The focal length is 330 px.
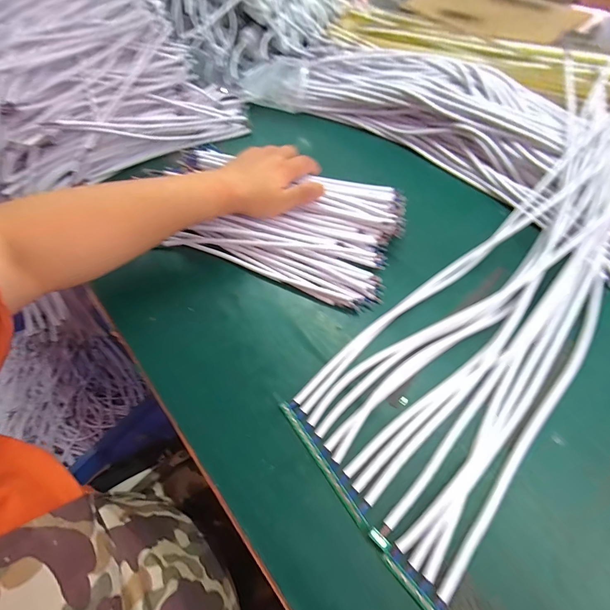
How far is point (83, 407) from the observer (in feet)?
2.998

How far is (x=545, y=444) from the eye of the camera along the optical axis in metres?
0.289

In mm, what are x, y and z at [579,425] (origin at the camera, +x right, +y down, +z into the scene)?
(251, 110, 299)

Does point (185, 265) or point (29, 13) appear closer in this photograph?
point (185, 265)

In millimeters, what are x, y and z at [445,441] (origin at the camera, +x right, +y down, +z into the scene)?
(125, 122, 291)

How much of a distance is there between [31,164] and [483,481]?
0.691m

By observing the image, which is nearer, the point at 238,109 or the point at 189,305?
the point at 189,305

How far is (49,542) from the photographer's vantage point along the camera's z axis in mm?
194

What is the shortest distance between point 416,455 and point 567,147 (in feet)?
1.329

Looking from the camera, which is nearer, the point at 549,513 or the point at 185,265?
the point at 549,513

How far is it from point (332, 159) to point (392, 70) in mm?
164

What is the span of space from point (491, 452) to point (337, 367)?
150 mm

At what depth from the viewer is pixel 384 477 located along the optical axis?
0.910 ft

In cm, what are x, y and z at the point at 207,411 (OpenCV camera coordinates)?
(-9.6, 10.5, 32.2)

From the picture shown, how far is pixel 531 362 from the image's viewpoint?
1.060 ft

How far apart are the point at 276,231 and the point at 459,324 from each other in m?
0.232

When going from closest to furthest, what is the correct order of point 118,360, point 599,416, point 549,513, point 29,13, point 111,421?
point 549,513
point 599,416
point 29,13
point 111,421
point 118,360

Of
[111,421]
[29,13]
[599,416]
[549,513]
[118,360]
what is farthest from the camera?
[118,360]

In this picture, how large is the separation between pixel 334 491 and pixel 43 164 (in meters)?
0.590

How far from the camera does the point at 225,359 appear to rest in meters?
0.347

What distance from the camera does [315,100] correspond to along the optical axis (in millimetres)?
568

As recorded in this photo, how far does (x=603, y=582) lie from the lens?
0.242 metres

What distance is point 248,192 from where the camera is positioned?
0.383 metres
